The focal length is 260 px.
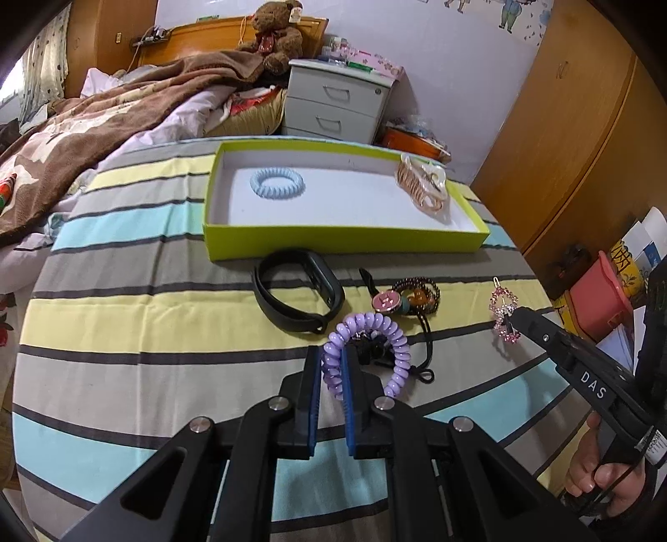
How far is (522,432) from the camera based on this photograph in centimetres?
14.3

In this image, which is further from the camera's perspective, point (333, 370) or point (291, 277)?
point (291, 277)

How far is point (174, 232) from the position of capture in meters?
0.186

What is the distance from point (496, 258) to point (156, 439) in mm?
368

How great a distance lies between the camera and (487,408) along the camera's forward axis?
0.505ft

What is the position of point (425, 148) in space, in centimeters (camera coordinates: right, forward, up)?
(45.9, 104.3, 66.7)

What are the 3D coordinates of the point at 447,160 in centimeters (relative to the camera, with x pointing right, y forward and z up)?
(57.6, 105.3, 62.1)

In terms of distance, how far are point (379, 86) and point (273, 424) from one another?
1.016 meters

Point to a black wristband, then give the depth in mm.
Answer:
(300,296), 178 mm

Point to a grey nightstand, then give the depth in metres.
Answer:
(338, 100), 0.789 metres

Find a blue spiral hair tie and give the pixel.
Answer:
[277, 184]

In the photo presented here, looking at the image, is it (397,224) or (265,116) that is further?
(265,116)

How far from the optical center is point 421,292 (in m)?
0.192

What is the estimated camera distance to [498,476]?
0.138ft

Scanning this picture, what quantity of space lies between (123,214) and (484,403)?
0.362 meters

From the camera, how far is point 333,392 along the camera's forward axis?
12.7cm

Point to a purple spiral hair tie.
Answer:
(396, 338)

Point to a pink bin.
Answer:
[600, 300]

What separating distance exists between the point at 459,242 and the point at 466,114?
51.48 inches

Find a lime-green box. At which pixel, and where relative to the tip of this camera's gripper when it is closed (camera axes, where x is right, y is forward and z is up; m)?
(346, 242), offset (0.013, 0.068, 0.070)

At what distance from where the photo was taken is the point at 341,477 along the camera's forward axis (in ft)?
0.371

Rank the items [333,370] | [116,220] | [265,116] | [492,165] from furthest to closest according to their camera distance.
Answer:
[492,165] → [265,116] → [116,220] → [333,370]

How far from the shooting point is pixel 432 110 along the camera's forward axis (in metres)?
1.049
